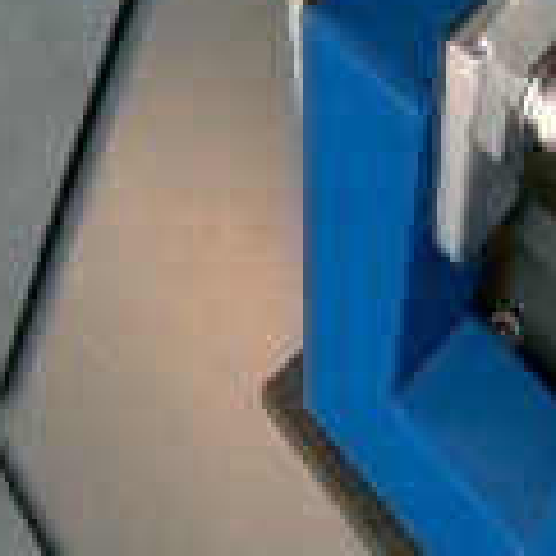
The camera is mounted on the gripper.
Nearer to camera: the spot at (346, 135), or the spot at (66, 507)? Answer in a sentence.
=> The spot at (346, 135) and the spot at (66, 507) differ in depth, and the closer of them is the spot at (346, 135).
Depth estimate for the spot at (402, 181), please. Answer in a sentence.
=> The spot at (402, 181) appears at a camera distance of 0.128 m.
The spot at (209, 291) vs the spot at (530, 379): is the first one nearer the camera? (yes/no)
=> No
Is the spot at (218, 461) nearer the camera than the spot at (392, 112) is? (yes/no)
=> No
